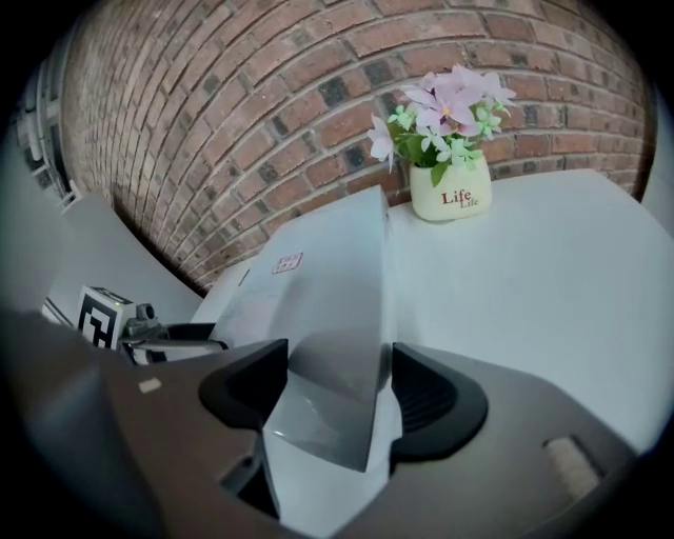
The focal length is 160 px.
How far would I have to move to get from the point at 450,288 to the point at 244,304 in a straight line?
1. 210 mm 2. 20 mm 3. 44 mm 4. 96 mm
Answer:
1
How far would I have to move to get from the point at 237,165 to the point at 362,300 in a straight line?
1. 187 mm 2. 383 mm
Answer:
2
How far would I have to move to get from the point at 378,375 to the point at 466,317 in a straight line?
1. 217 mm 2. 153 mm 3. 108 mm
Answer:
3
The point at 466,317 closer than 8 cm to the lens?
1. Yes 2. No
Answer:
2
